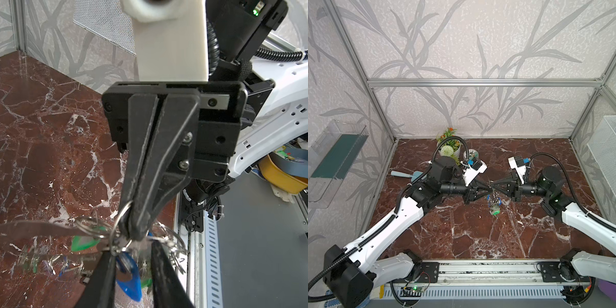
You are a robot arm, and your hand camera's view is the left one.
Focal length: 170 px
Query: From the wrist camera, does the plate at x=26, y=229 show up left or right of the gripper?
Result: Left.
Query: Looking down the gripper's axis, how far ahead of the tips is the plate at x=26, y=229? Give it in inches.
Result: About 6.7 inches.
